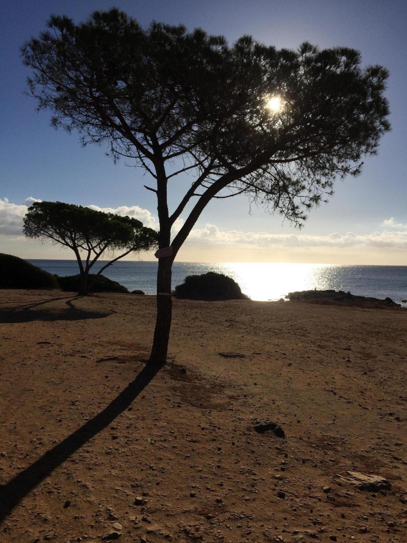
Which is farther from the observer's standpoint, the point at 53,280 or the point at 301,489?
the point at 53,280

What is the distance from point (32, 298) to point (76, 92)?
41.4 ft

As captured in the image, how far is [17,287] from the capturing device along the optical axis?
24.2 metres

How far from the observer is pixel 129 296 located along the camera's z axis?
22.1 m

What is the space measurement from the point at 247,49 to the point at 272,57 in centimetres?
48

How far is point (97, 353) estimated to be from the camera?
318 inches

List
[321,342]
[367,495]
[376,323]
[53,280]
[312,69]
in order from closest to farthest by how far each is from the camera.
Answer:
[367,495] < [312,69] < [321,342] < [376,323] < [53,280]

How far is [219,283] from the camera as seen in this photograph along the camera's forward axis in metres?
28.1

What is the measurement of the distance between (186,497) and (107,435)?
1.41 meters

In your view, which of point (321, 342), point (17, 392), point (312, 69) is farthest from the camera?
point (321, 342)

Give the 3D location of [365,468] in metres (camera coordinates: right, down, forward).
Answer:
(1.72, 2.10, 4.14)

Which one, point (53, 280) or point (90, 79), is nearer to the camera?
point (90, 79)

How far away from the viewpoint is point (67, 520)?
3.04 meters

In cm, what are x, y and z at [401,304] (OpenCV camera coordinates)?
(2516, 418, 4925)

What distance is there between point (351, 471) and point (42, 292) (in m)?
20.1

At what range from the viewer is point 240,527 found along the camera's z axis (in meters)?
3.08

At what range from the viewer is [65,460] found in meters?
3.88

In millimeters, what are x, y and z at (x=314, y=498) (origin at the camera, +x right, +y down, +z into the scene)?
(1002, 2056, 3514)

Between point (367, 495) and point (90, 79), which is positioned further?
point (90, 79)

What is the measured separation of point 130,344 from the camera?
9.18 metres

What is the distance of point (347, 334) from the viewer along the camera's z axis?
12000 millimetres

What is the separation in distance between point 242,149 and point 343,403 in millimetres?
4850

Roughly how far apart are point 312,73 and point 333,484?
6.66 metres
